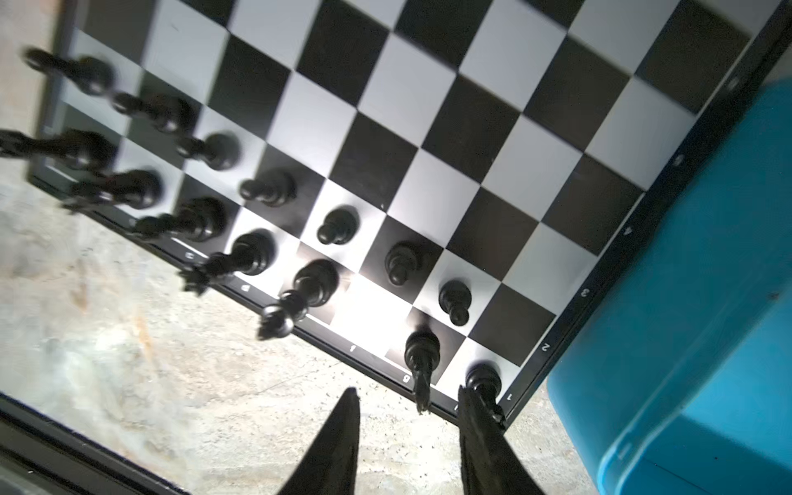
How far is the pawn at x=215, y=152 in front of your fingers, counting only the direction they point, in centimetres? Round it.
6 centimetres
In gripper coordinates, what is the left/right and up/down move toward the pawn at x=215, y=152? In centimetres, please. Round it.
8 centimetres to the left, then 7 centimetres up
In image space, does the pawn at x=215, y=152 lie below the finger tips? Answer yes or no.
no
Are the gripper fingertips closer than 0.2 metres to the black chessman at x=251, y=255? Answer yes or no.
yes
